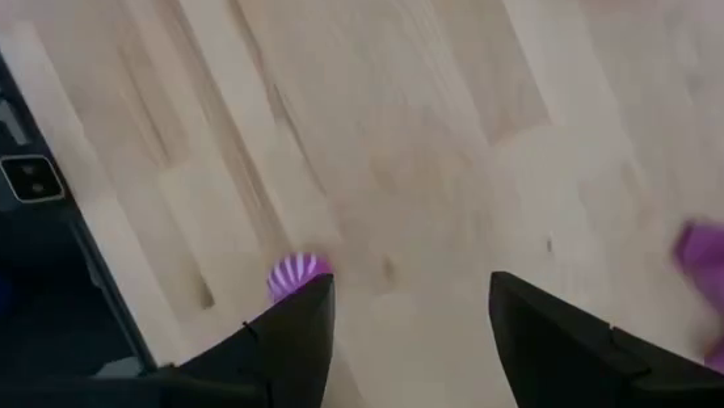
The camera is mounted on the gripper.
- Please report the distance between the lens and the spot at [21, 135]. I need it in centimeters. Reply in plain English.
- Roughly 40.0 cm.
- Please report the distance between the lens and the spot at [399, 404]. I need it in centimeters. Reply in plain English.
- Roughly 37.5 cm.
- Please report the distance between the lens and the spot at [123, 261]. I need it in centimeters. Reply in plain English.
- Roughly 40.8 cm.
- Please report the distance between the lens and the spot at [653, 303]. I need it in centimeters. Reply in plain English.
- Roughly 32.3 cm.
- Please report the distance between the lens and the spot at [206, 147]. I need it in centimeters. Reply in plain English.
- Roughly 37.8 cm.
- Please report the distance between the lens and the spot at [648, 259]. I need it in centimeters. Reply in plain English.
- Roughly 32.0 cm.
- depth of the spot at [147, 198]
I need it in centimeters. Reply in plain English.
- About 39.5 cm from the camera.
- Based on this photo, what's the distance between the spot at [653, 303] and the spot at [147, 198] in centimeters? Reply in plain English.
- Around 44.1 cm.
